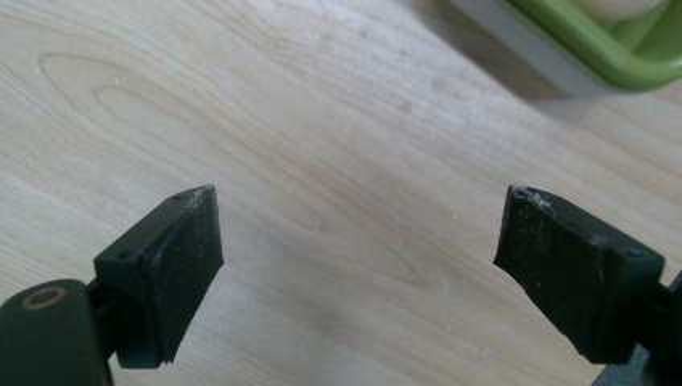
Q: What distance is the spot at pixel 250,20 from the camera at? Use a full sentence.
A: The distance from the camera to the spot at pixel 250,20 is 5.2 in.
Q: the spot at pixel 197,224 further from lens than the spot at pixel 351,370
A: no
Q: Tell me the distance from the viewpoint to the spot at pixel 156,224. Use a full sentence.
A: Seen from the camera, the spot at pixel 156,224 lies at a depth of 2.9 in.
